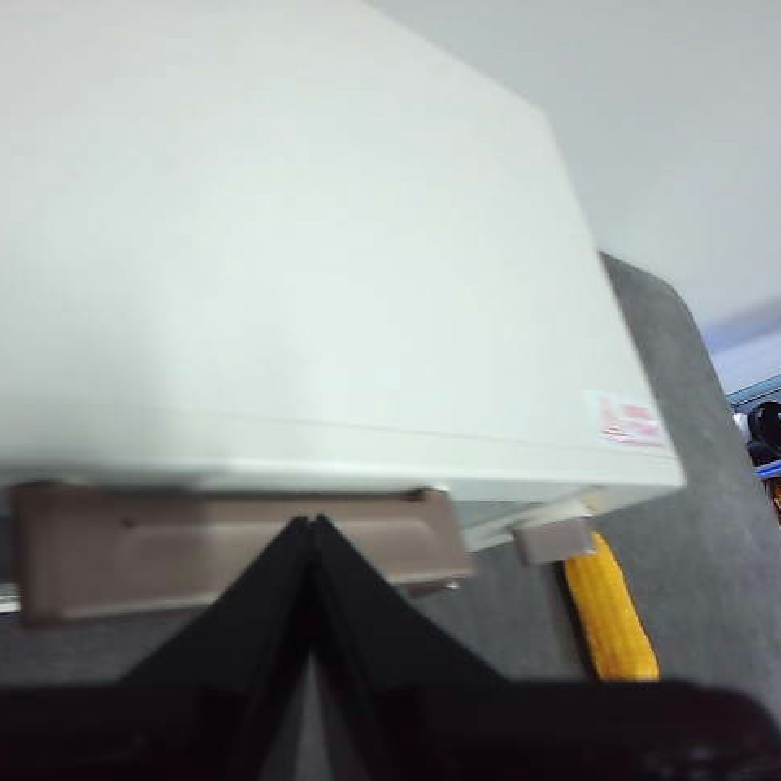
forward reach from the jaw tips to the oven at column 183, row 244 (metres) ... 0.087
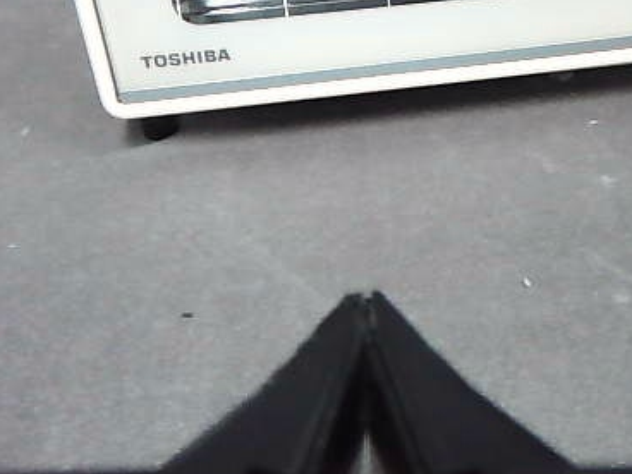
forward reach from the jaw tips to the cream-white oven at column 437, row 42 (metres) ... 0.277
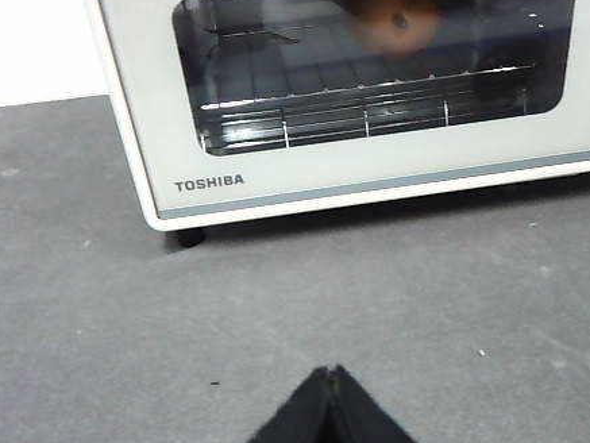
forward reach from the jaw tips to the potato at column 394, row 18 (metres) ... 0.260
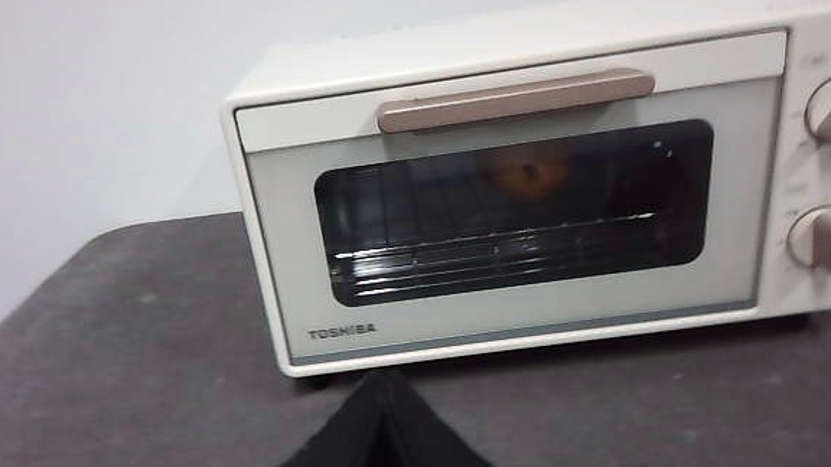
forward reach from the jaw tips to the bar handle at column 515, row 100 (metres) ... 0.225
